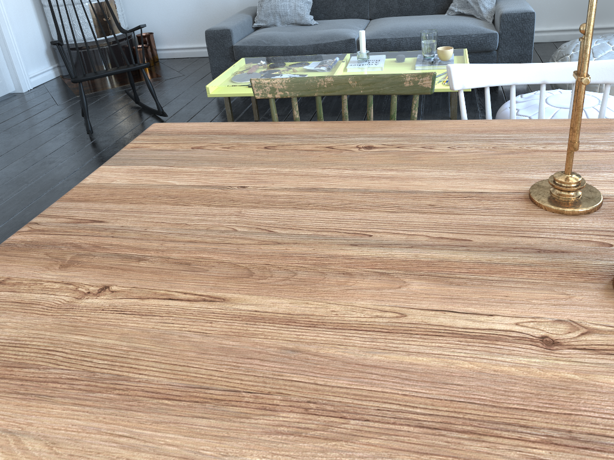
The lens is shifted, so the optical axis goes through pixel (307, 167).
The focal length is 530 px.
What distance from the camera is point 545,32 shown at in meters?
4.55

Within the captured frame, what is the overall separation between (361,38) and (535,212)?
2.30 metres

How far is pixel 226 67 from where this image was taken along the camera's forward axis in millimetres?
4127

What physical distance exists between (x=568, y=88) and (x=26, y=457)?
10.6 feet

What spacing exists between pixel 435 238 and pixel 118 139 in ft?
9.82

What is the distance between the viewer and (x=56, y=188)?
285 cm

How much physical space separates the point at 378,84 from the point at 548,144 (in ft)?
1.40

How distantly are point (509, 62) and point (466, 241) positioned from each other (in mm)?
3153

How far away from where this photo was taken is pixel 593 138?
1091 millimetres

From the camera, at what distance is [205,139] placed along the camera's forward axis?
1303 millimetres

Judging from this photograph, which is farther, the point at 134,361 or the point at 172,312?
the point at 172,312

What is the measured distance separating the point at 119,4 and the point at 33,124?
5.67 feet

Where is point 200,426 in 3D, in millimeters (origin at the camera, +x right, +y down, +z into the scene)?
(-112, 273, 556)

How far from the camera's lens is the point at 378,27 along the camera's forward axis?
3.94 m

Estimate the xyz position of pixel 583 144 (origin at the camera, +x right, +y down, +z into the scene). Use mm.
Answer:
(561, -46, 1072)

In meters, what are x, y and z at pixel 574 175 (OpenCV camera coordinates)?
(0.44, 0.01, 0.87)

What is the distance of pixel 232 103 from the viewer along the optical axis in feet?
12.8

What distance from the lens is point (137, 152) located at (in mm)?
1275

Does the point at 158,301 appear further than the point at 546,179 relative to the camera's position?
No

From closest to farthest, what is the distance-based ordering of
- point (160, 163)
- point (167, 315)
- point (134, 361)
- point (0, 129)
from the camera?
point (134, 361), point (167, 315), point (160, 163), point (0, 129)

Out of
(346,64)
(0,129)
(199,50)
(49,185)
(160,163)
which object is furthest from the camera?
(346,64)

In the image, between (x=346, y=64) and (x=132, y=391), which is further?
(x=346, y=64)

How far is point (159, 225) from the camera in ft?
3.13
